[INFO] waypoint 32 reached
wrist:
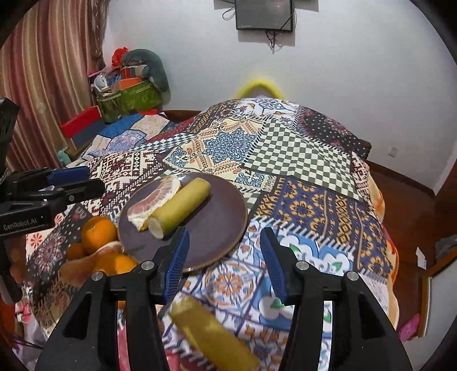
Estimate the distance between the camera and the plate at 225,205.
About 26.2 cm from the camera.
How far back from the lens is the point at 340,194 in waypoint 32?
That's 28.4 cm.
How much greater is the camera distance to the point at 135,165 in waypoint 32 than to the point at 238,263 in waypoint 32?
Estimated 14.4 cm.
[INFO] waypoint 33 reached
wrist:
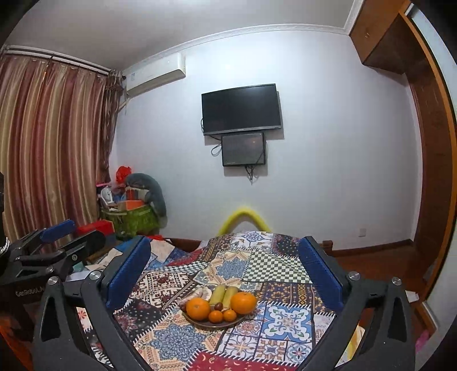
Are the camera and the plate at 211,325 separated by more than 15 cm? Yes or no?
yes
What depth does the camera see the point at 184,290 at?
It's 50.0 cm away.
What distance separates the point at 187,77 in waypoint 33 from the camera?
Roughly 164.1 cm.
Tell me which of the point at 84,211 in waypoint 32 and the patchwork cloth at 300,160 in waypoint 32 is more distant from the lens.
The patchwork cloth at 300,160 in waypoint 32 is farther.
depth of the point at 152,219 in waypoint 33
It's about 182.6 cm away.
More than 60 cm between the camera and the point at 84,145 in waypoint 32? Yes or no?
yes
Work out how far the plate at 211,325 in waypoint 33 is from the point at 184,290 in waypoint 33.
Somewhere around 19.3 cm.
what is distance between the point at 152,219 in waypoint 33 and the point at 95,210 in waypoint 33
Approximately 69.1 cm.
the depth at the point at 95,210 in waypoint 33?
I'd estimate 160.3 cm.
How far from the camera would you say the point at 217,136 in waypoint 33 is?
Its depth is about 164.7 cm.
